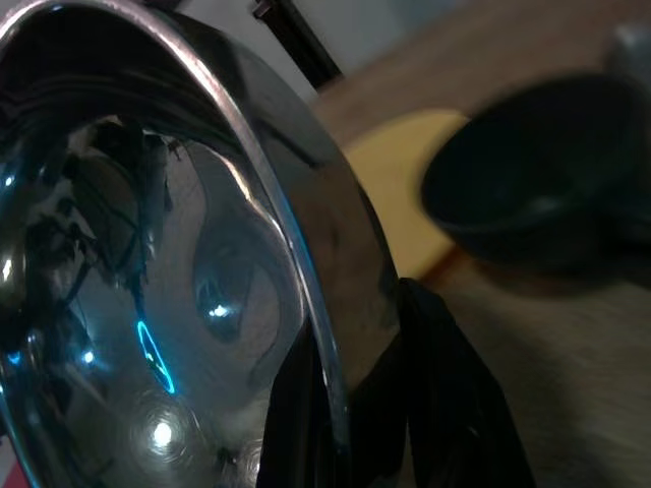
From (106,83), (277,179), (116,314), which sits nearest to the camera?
(277,179)

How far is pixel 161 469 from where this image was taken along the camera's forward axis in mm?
165

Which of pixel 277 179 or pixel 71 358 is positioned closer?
pixel 277 179

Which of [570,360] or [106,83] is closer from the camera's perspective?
[106,83]

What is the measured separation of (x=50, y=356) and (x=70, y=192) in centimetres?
7.2

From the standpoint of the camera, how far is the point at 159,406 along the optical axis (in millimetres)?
167

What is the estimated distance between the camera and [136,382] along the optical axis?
0.168m

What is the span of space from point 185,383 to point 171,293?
0.123 feet

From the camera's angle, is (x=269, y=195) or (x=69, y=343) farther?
(x=69, y=343)

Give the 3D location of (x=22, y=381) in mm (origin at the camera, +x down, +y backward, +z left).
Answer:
(61, -174, 128)

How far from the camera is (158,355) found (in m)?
0.166

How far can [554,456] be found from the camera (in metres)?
0.154

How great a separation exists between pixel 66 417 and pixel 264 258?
120mm

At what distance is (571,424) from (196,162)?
0.556ft

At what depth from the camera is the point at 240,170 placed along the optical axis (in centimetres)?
12.3

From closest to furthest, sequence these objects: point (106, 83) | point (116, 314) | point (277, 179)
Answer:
point (277, 179)
point (106, 83)
point (116, 314)

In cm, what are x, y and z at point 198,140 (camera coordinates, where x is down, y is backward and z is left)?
(-3.0, -12.6, 3.9)

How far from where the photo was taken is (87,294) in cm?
16.9

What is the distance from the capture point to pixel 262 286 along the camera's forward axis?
131mm

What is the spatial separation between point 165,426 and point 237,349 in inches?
2.07

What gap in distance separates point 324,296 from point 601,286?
0.174 meters

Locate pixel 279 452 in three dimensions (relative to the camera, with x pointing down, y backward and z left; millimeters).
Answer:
(32, -61, 7)

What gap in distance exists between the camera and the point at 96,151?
5.69 inches
